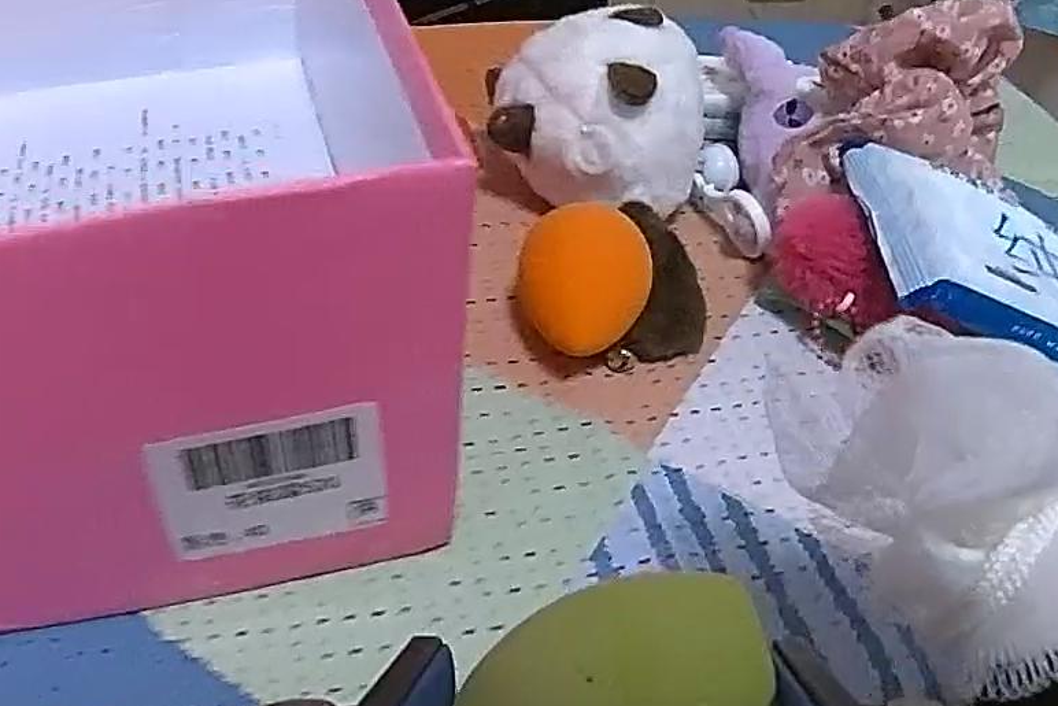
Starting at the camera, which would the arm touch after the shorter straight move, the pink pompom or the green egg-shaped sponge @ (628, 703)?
the green egg-shaped sponge
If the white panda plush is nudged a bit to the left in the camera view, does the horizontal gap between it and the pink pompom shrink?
no
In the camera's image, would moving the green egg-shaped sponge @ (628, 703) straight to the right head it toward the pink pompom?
yes
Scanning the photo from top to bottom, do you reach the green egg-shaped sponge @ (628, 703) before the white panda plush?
no
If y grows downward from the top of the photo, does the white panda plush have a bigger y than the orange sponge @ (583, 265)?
no
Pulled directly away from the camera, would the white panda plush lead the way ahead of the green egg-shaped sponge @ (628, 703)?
yes
